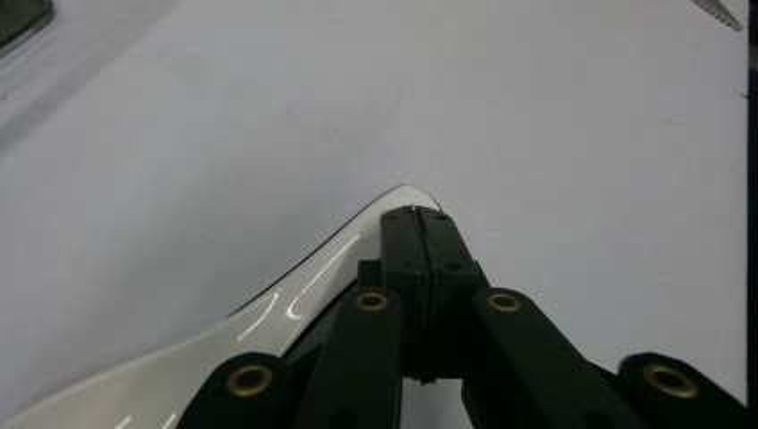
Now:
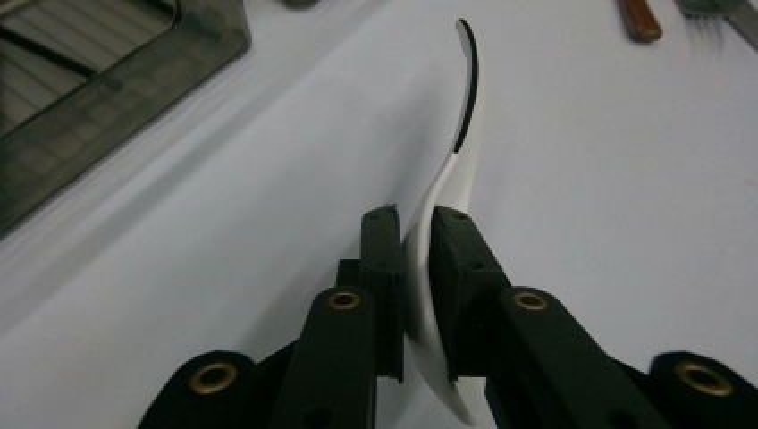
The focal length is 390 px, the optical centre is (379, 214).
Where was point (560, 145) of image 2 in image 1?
[460, 97]
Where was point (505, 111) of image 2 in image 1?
[391, 64]
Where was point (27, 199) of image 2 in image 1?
out of view
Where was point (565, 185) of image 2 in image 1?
[469, 144]
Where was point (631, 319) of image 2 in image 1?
[557, 297]
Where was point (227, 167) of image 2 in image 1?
[18, 176]
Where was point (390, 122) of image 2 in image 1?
[246, 92]
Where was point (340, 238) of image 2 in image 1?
[179, 251]
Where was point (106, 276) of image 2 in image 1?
out of view
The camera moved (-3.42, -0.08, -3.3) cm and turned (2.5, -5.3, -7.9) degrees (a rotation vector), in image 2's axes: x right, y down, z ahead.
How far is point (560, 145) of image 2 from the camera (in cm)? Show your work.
Same point in image 1: (460, 97)
Lens distortion: small
Without the rotation = (460, 97) rotated by (-2.5, 5.3, 7.9) degrees = (512, 127)
Parallax in x = 512 - 560 = -48 px
Pixels from centre = 512 - 379 = 133 px
Depth = (focal length · move right - pixels from centre · move ahead) / parallax = (390 · (-3.42) - 133 · (-3.3)) / (-48) = (-1333.8 - (-438.9)) / (-48) = -894.9 / (-48) = 18.6 cm
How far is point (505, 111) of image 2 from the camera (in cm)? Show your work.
Same point in image 1: (391, 64)
Lens distortion: small
Without the rotation = (391, 64) rotated by (-2.5, 5.3, 7.9) degrees = (446, 87)
Parallax in x = 446 - 505 = -59 px
Pixels from centre = 446 - 379 = 67 px
Depth = (focal length · move right - pixels from centre · move ahead) / parallax = (390 · (-3.42) - 67 · (-3.3)) / (-59) = (-1333.8 - (-221.1)) / (-59) = -1112.7 / (-59) = 18.9 cm
